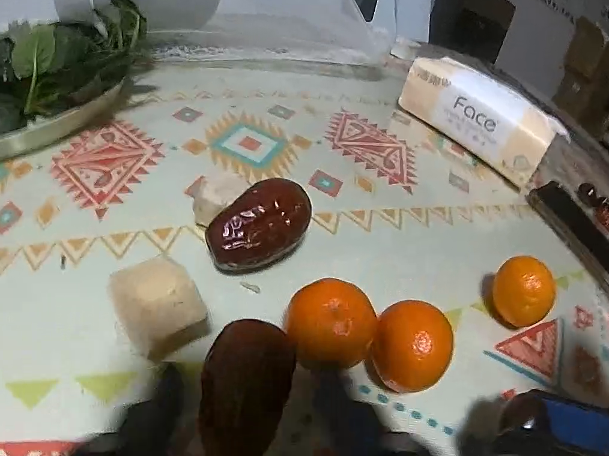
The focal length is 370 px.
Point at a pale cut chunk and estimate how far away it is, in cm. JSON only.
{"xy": [157, 306], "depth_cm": 11.2}
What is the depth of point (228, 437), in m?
0.102
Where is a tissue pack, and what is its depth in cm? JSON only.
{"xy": [481, 117], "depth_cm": 23.8}
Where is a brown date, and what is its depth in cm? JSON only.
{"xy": [247, 411], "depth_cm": 10.2}
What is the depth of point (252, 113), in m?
0.256
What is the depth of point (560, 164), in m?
0.319
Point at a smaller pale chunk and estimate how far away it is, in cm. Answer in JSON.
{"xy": [217, 198], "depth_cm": 16.6}
